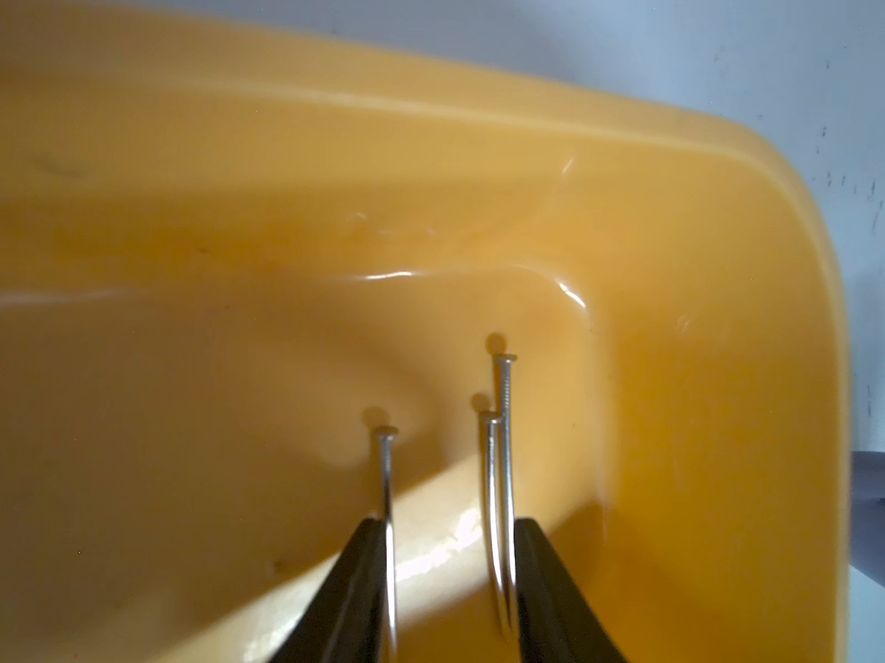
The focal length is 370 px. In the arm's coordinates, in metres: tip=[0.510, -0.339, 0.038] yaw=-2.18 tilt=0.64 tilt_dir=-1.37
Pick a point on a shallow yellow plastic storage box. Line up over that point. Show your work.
Shallow yellow plastic storage box: at (763, 286)
Spot straight below the gripper: (431, 507)
Offset right in the picture ≈ 0.058 m
Offset up in the picture ≈ 0.058 m
Picture right, in the arm's axes = (cos(yaw), sin(yaw)) = (cos(-2.18), sin(-2.18)) = (-0.572, -0.820)
Picture up, in the arm's axes = (-sin(yaw), cos(yaw)) = (0.820, -0.572)
Move = offset right × picture right + offset up × picture up = 0.058 × (-0.572, -0.820) + 0.058 × (0.820, -0.572) = (0.014, -0.081) m
Target = tip + move = (0.510, -0.339) + (0.014, -0.081) = (0.524, -0.420) m
Distance to move = √(0.014² + (-0.081)²) = 0.082 m
Lined up already (within 0.02 m)? 0.082 ≥ 0.02, so no
